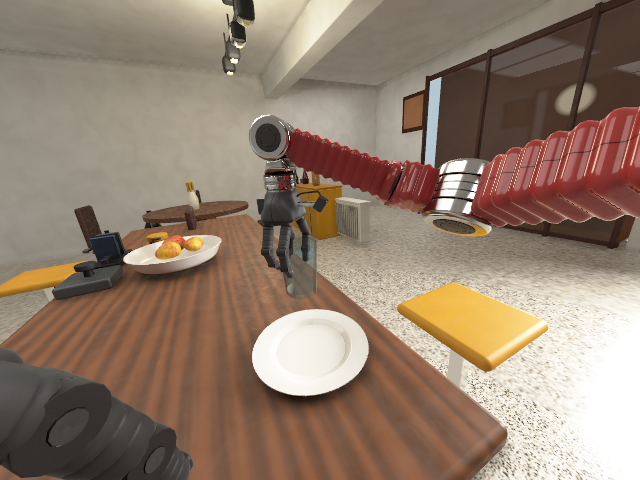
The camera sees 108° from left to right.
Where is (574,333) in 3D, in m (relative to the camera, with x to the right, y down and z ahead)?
(1.772, 0.651, 1.632)

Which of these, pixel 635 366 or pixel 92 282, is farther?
pixel 635 366

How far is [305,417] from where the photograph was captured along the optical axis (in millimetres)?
425

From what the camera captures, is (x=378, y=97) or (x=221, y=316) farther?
(x=378, y=97)

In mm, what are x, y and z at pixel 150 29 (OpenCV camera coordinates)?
(-2200, -2732, 3042)

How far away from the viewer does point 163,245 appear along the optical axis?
1092 mm

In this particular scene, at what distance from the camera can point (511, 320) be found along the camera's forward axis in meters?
0.85

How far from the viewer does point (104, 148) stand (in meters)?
3.96

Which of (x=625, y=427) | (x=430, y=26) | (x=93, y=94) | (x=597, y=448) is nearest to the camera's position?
(x=597, y=448)

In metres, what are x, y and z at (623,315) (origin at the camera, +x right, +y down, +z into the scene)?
(2.293, 0.570, 1.771)

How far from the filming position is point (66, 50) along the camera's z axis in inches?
133.47

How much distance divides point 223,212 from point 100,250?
1548 mm

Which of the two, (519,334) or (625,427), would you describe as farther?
(625,427)

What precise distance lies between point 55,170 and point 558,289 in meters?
6.82

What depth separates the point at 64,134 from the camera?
3712 mm

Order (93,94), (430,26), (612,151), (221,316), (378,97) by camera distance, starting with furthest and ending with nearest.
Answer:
1. (378,97)
2. (93,94)
3. (430,26)
4. (221,316)
5. (612,151)

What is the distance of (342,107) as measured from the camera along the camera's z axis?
567.3 cm

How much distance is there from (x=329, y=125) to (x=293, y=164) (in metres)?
5.83

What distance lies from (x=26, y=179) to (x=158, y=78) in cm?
259.5

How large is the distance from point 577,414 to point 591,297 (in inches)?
56.24

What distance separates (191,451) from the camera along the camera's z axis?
385 millimetres

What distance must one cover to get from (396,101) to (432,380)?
6308 mm

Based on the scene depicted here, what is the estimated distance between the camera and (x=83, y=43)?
3248mm
